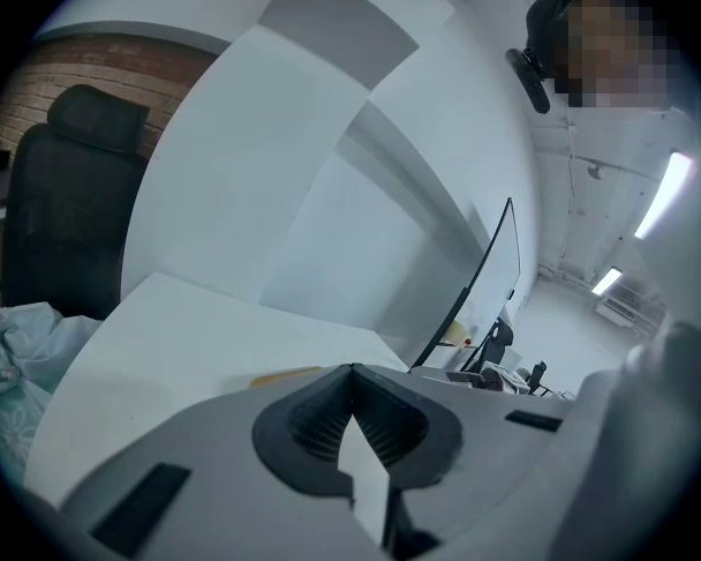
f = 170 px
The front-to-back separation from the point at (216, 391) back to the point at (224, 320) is 14 cm.
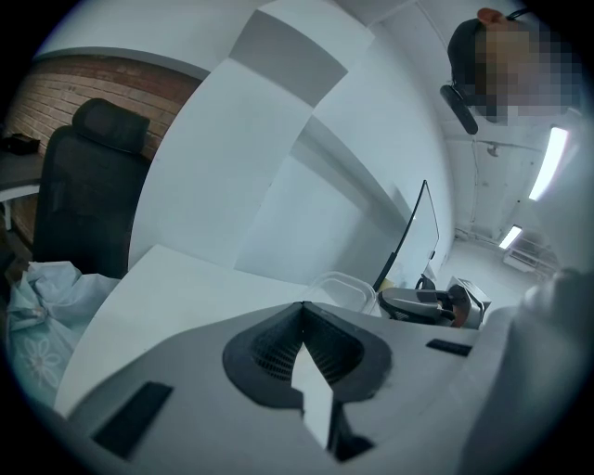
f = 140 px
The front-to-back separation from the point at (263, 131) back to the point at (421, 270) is 84 cm.
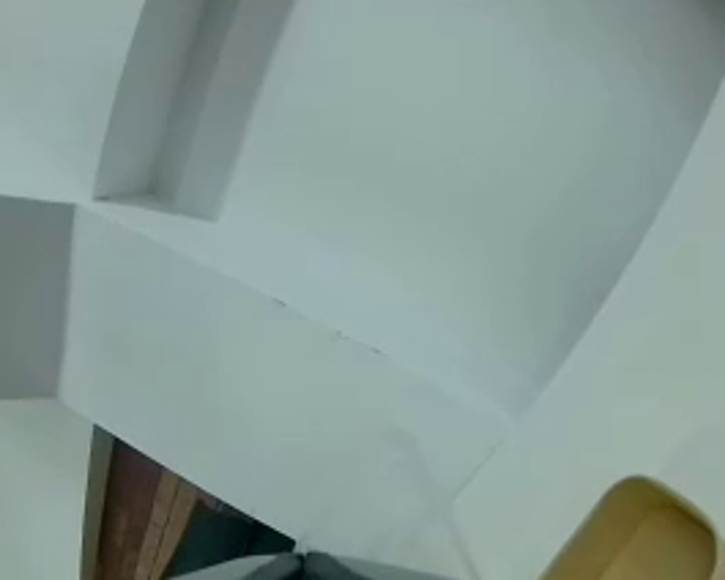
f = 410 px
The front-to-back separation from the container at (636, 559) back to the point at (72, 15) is 28 cm.
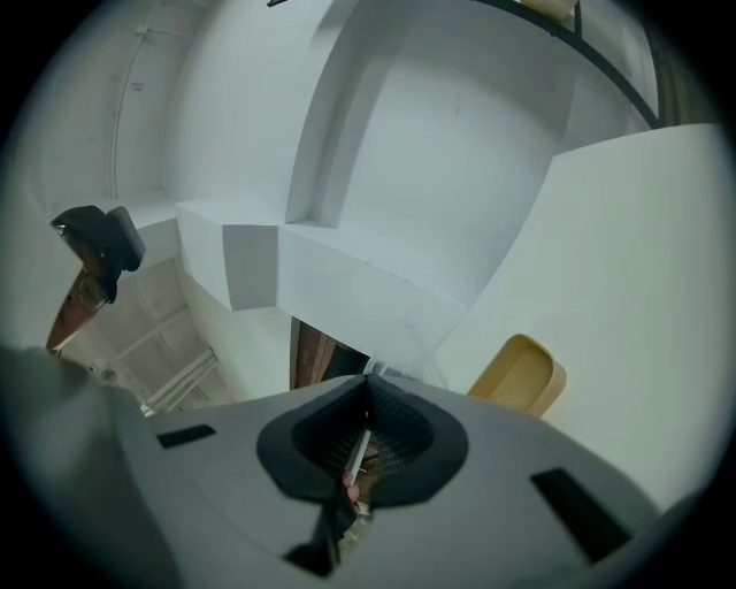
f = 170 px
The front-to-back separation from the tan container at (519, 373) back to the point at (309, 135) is 25 cm.
